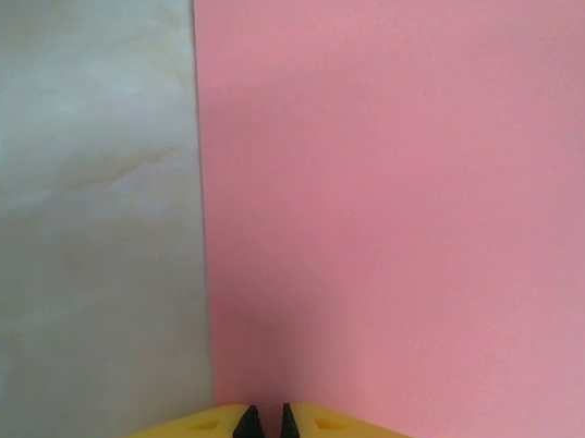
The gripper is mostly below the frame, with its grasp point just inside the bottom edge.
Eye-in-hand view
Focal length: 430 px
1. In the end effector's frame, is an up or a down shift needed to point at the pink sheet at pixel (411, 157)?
up
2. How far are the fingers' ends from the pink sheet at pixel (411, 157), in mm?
around 62 millimetres
